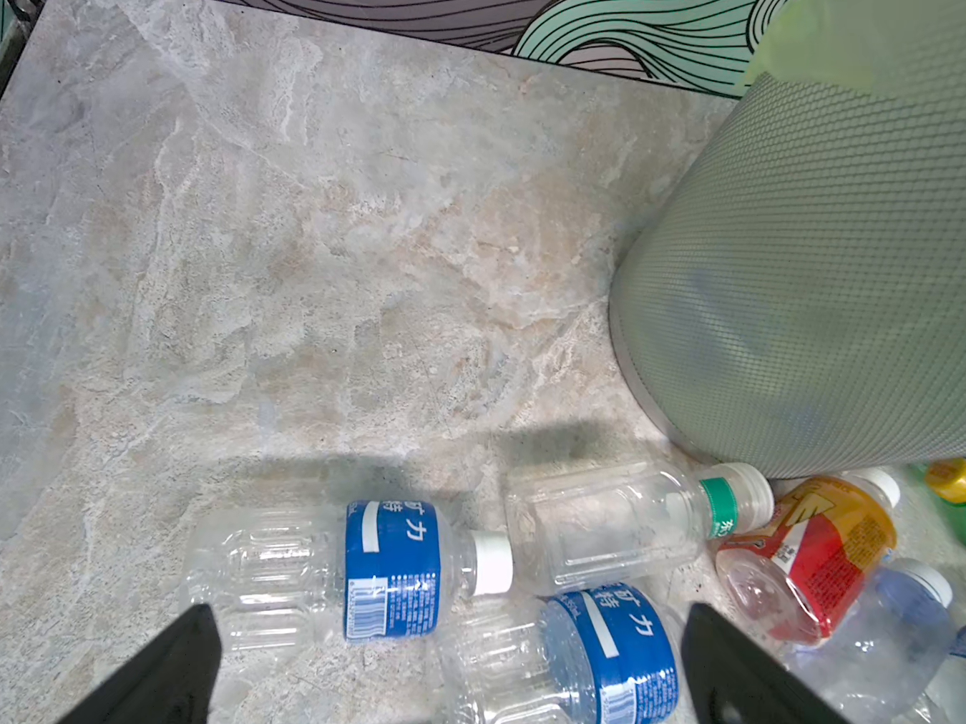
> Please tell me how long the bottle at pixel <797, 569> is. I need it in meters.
0.132m
